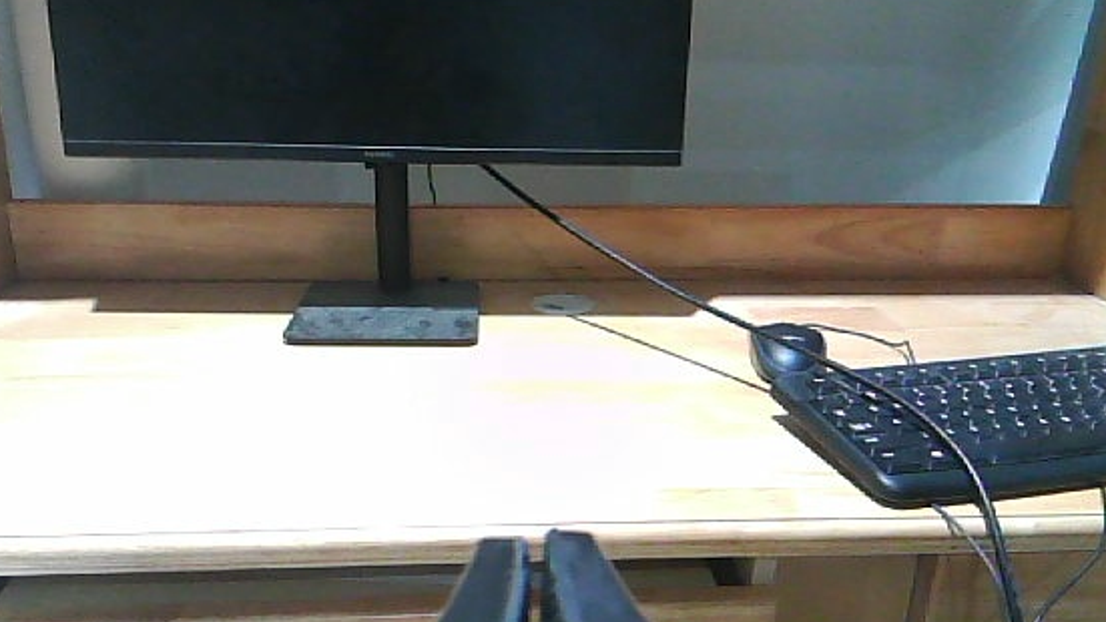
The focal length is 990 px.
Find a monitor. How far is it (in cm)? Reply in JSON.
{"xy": [374, 29], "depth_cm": 84.5}
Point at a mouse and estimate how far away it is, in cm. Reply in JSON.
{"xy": [787, 350], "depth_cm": 83.9}
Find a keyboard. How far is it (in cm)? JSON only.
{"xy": [1016, 412], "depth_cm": 72.3}
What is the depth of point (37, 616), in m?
0.604
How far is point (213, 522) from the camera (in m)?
0.596
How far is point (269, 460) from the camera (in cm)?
67.2
